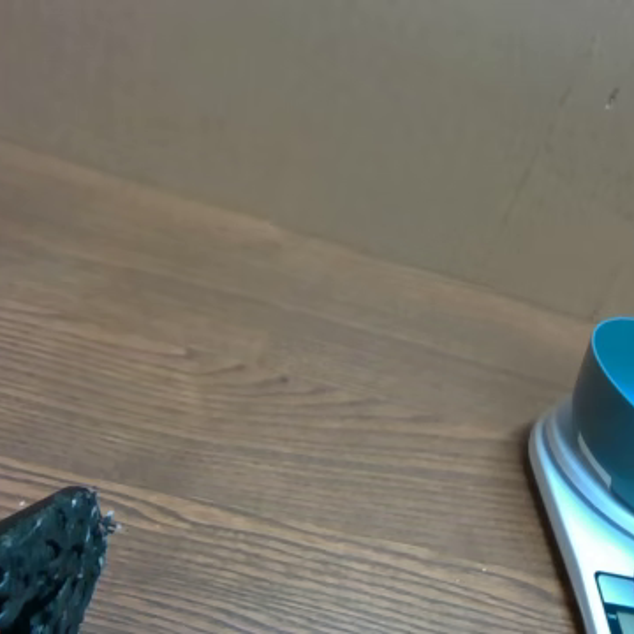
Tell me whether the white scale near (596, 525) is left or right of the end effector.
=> right
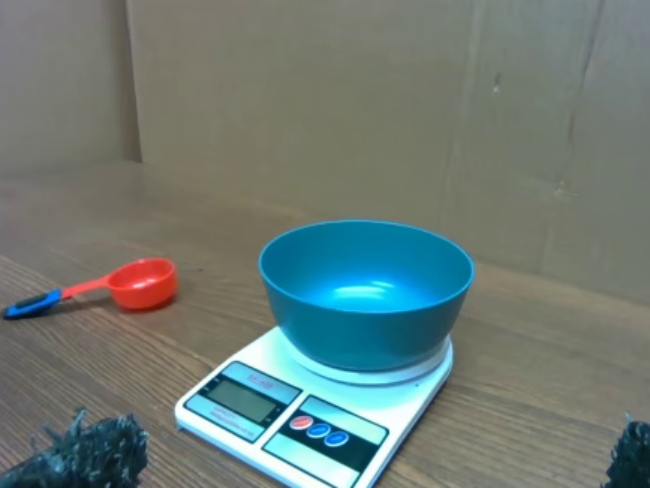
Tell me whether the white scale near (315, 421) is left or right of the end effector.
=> left
